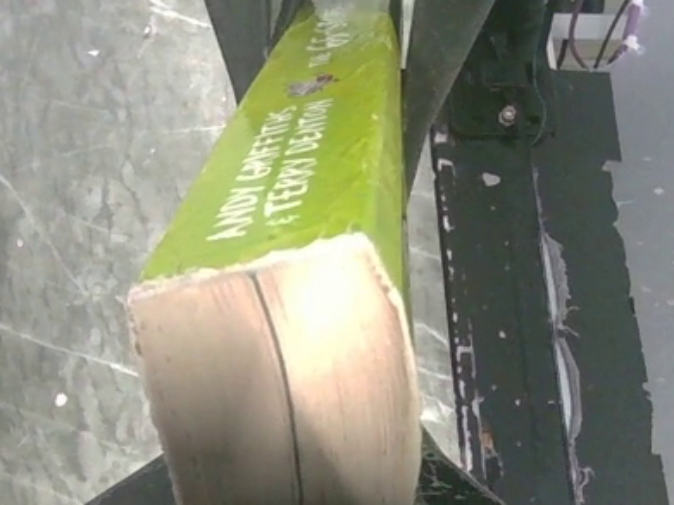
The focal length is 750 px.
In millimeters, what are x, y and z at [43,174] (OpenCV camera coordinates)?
(-177, -46, 459)

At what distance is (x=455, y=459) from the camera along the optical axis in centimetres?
41.5

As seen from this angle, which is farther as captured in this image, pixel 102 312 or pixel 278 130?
pixel 102 312

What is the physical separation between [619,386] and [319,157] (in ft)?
1.29

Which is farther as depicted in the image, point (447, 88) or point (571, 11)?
point (571, 11)

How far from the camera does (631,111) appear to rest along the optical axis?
0.50 metres

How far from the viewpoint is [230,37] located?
15.0 cm

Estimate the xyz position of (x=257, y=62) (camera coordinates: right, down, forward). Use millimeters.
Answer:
(-16, -38, 154)

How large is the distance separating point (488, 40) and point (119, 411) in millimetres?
329

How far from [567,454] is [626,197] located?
0.17m

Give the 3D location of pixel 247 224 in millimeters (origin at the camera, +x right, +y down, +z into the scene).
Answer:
(-9, -3, 78)

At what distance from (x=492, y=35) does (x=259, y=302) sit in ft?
1.53

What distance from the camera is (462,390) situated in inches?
16.92

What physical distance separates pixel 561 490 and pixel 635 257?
154 millimetres

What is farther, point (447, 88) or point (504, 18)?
point (504, 18)

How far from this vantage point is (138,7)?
506 mm

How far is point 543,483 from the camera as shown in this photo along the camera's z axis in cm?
41.1

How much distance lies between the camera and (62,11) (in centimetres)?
50.1

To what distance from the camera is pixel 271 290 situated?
7.0cm

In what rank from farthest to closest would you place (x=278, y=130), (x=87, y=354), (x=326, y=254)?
1. (x=87, y=354)
2. (x=278, y=130)
3. (x=326, y=254)

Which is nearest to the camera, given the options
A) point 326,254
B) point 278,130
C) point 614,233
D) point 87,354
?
point 326,254

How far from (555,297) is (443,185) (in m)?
0.10

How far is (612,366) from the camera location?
1.433ft
